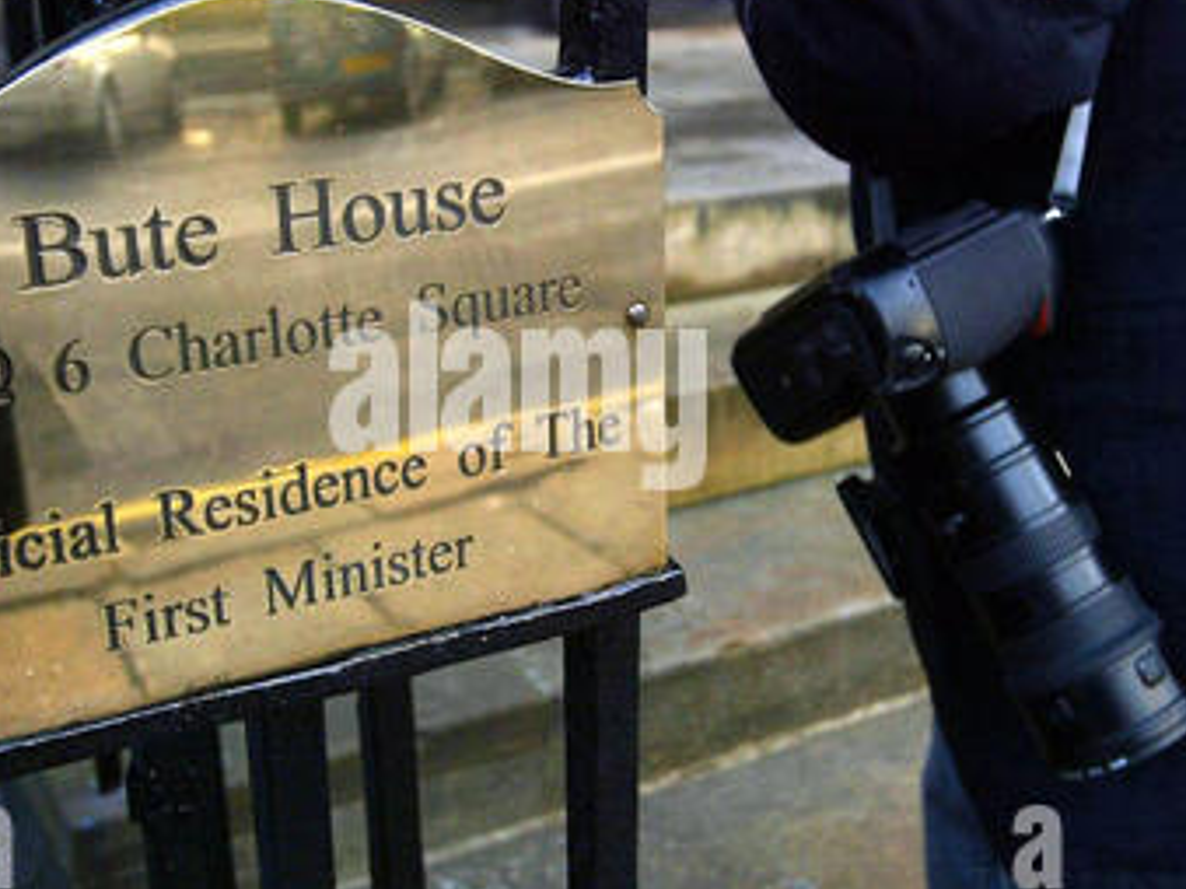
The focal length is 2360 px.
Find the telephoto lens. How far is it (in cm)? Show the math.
Pixel: (1040, 582)
Opposite edges: (932, 386), (1138, 761)
Size in the image = √((1138 - 932)² + (761 - 386)²) = 428 px
Actual size ≈ 18.7 cm
Distance from the camera = focal length · actual size / size in the image = 2360 · 18.7 / 428 = 103.1 cm
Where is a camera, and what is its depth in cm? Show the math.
Pixel: (977, 470)
Opposite edges: (858, 260), (1131, 757)
Size in the image = √((1131 - 858)² + (757 - 260)²) = 567 px
Actual size ≈ 24.7 cm
Distance from the camera = focal length · actual size / size in the image = 2360 · 24.7 / 567 = 102.8 cm
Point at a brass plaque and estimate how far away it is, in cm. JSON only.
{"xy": [197, 369], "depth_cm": 84.1}
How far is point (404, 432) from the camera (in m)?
0.88
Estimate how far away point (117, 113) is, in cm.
80.4
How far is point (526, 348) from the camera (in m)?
0.90
